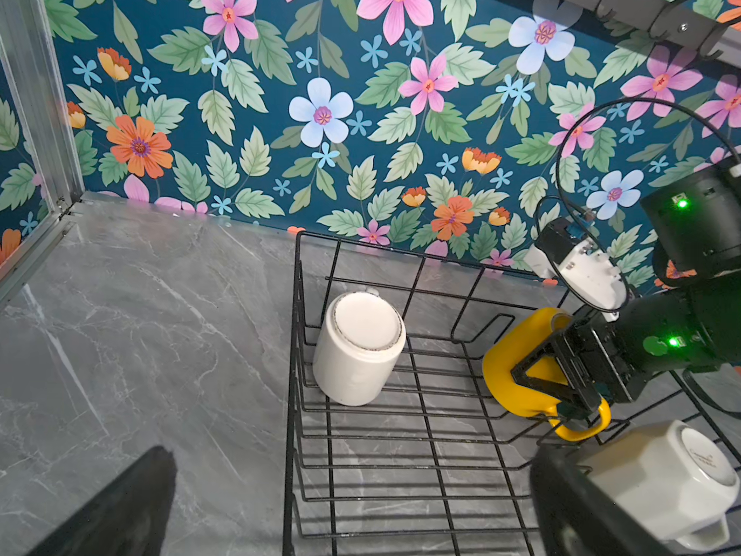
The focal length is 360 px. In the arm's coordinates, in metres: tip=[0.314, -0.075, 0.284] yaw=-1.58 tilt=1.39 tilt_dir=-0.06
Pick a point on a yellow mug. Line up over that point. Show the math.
Yellow mug: pixel (501, 370)
Where the gripper would land: below the picture
Offset right in the picture ≈ 0.206 m
Offset up in the picture ≈ 0.190 m
Picture right, in the arm's axes = (cos(yaw), sin(yaw)) = (cos(-1.58), sin(-1.58)) = (-0.009, -1.000)
Picture up, in the arm's axes = (-sin(yaw), cos(yaw)) = (1.000, -0.009)
Move = offset right × picture right + offset up × picture up = 0.206 × (-0.009, -1.000) + 0.190 × (1.000, -0.009) = (0.188, -0.208) m
Target = tip + move = (0.314, -0.075) + (0.188, -0.208) = (0.502, -0.283) m
Length of the move = √(0.188² + (-0.208)²) = 0.280 m
Lined up already (within 0.02 m)? 0.280 ≥ 0.02, so no
